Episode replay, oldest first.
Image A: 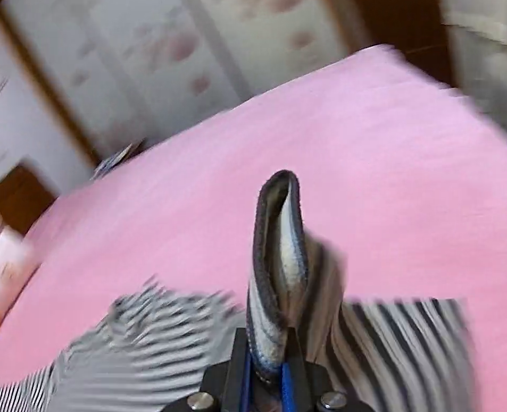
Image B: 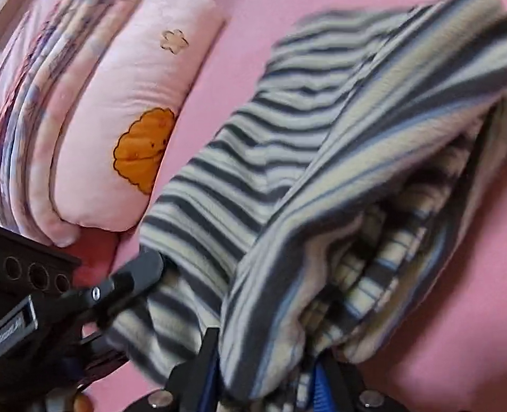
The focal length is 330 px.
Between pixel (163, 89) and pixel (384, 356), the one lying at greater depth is pixel (163, 89).
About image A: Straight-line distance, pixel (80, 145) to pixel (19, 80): 79 cm.
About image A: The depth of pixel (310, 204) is 51 cm.
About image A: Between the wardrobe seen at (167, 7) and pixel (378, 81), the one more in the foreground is pixel (378, 81).
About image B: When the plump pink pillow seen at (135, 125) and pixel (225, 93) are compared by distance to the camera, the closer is pixel (225, 93).
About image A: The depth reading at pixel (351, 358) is 27 cm.
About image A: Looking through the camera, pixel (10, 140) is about 177 cm away.
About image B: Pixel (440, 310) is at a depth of 12 cm.
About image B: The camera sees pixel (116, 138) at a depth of 61 cm.
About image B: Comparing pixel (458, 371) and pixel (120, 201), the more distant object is pixel (120, 201).
